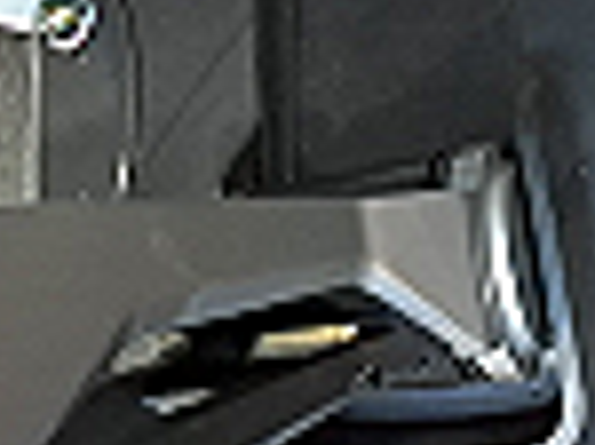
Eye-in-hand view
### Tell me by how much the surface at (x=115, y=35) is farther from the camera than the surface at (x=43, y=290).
43.6 centimetres

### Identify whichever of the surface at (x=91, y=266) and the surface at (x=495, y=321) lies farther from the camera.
the surface at (x=495, y=321)

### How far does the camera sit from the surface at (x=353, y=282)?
25.1 centimetres

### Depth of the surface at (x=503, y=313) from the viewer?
31.5 centimetres

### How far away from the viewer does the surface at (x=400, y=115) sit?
46.7 centimetres

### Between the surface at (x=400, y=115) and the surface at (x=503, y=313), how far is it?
19.3 centimetres

